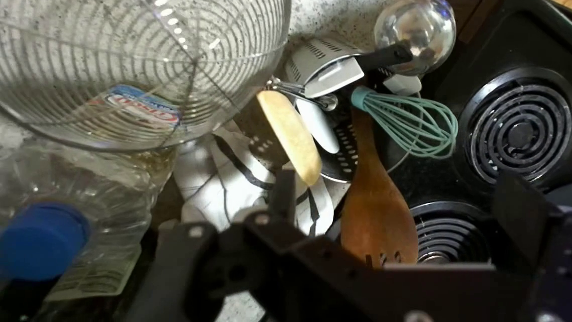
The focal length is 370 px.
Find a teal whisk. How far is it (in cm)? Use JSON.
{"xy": [412, 121], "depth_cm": 31.2}
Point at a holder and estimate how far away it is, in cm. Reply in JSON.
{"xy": [321, 58], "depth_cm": 32.3}
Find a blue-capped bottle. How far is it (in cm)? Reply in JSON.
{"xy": [45, 238], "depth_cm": 21.1}
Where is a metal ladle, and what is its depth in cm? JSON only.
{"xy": [417, 33], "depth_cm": 26.6}
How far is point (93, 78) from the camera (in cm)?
44.0
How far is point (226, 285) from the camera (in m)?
0.113
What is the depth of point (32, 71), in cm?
42.6
